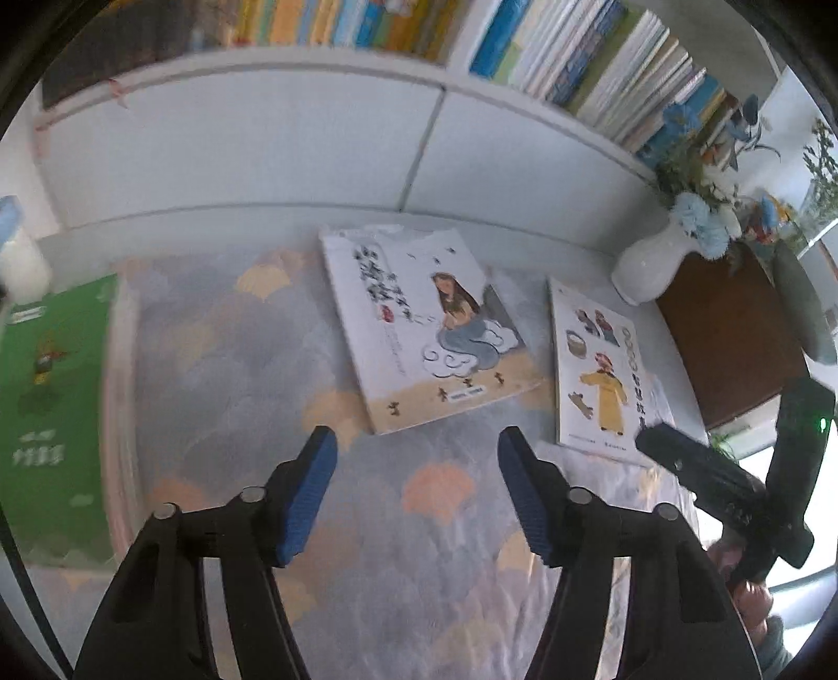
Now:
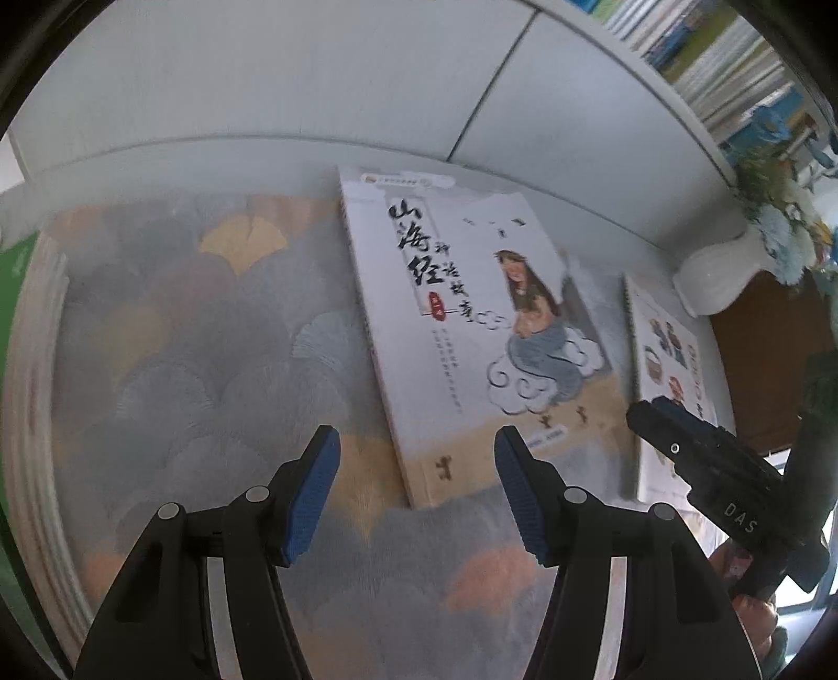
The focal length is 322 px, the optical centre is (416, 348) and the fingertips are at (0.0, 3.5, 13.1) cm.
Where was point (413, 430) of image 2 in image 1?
[373, 386]
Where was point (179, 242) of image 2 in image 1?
[215, 284]
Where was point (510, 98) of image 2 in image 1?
[439, 158]
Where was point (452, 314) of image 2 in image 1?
[398, 317]
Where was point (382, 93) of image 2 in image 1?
[344, 168]
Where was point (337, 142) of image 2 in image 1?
[317, 206]
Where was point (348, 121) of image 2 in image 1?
[323, 189]
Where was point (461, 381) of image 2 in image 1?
[404, 357]
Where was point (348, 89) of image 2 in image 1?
[320, 167]
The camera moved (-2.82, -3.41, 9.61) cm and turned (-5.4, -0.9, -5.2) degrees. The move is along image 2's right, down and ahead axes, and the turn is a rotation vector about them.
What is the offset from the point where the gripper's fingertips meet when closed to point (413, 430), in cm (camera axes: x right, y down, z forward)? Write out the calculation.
Same point in image 1: (373, 386)
Lens distortion: small
Corrected for the turn = (373, 386) rotated by (5.4, 0.9, 5.2) degrees = (377, 352)
Disparity in y = 352 - 430 = -78 px
Pixels from centre = 352 - 348 = 4 px
Depth = (focal length · move down - pixels from centre · move ahead) / disparity = (322 · (-3.41) - 4 · 9.61) / (-78) = (-1098.02 - 38.44) / (-78) = -1136.46 / (-78) = 14.6 cm
Right of the camera = (x - centre x) · depth / focal length = (413 - 416) · 14.6 / 322 = -0.1 cm
Down from the camera = (y - centre y) · depth / focal length = (430 - 348) · 14.6 / 322 = 3.7 cm
Offset = (right, down, depth) - fingertips = (-0.1, 3.7, 14.6) - (0.0, 3.5, 13.1) = (-0.1, 0.2, 1.5) cm
Between the fingers? maybe
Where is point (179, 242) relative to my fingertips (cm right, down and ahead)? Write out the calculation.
Same point in image 1: (215, 284)
Lens distortion: too large to triangulate
Estimated depth ≈ 14.0 cm
Right of the camera ≈ -13.5 cm
Down from the camera ≈ -6.0 cm
Offset = (right, down, depth) - fingertips = (-13.5, -6.0, 14.0) - (0.0, 3.5, 13.1) = (-13.5, -9.5, 0.9) cm
Between the fingers? no
